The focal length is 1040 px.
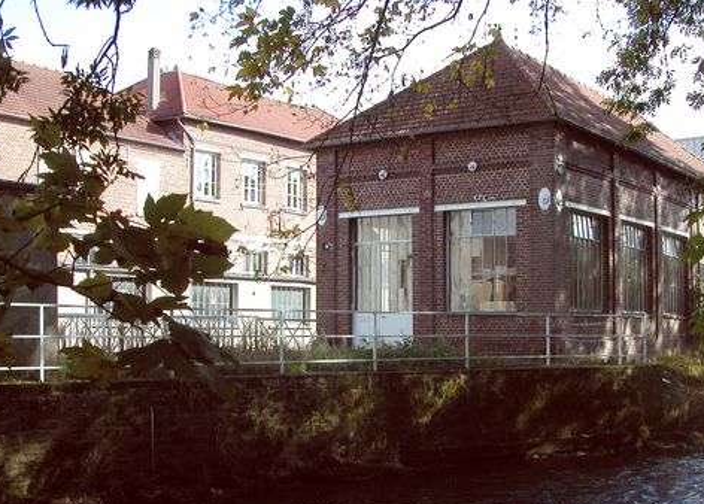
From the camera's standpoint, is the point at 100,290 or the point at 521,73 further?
the point at 521,73

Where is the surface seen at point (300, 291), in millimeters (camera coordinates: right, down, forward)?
(-1602, 1227, 32302)

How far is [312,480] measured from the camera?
14.1m

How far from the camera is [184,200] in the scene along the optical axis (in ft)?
5.79

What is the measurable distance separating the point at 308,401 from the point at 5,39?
34.3 feet

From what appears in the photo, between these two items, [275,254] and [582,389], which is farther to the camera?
[275,254]

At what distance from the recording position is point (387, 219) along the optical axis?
69.6 feet

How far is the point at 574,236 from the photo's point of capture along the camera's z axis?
2048cm

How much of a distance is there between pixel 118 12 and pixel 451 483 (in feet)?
35.9

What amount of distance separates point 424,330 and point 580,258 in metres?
3.47

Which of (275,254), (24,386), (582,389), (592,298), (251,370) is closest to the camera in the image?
(24,386)

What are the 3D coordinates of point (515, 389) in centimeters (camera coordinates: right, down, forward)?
(262, 221, 1678)

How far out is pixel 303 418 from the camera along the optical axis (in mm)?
14201

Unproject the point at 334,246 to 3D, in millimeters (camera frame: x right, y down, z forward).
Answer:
(-359, -110, 21655)

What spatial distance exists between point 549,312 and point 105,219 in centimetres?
1787

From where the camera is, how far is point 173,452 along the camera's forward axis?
1294cm

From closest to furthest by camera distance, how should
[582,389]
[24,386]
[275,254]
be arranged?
1. [24,386]
2. [582,389]
3. [275,254]

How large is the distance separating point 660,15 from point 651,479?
7.50m

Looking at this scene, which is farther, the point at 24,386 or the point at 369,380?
the point at 369,380

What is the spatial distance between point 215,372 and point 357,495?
11.9 metres

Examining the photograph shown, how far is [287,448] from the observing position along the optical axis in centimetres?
1395

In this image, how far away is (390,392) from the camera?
604 inches

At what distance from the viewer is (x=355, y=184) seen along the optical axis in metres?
21.5
